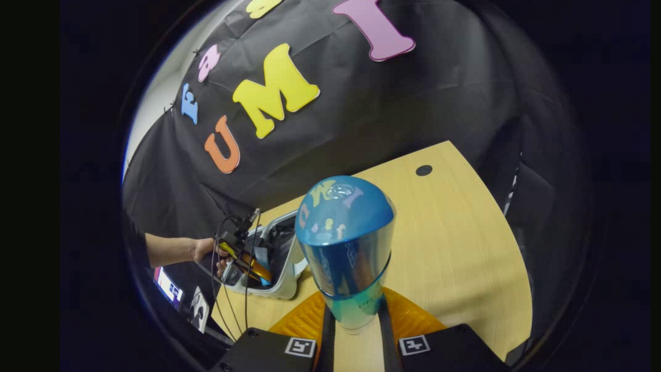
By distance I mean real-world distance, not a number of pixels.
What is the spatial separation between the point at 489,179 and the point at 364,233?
79.5cm

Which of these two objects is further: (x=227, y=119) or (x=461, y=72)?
(x=227, y=119)

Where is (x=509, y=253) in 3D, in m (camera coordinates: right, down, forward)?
(0.281, 0.117, 0.193)

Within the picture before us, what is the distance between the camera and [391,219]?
0.069 m

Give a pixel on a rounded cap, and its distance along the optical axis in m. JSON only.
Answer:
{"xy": [344, 246], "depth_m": 0.061}

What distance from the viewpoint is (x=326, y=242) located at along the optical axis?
0.061 meters

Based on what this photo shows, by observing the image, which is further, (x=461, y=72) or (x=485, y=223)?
(x=461, y=72)

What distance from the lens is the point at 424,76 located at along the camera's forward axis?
17.82 inches

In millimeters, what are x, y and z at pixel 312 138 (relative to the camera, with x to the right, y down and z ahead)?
(-69, -204, 719)

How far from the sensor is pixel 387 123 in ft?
1.944

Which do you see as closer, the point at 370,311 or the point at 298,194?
the point at 370,311

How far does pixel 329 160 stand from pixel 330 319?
692mm

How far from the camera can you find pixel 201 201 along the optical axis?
95.3cm

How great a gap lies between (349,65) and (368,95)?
0.133 meters

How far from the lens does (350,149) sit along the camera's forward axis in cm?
70.1

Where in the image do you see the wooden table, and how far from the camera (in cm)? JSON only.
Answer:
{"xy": [453, 246], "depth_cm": 28.1}

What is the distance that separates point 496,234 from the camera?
0.237m

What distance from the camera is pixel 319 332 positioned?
0.078 m

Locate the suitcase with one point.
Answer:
[281, 270]

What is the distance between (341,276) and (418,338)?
0.055m
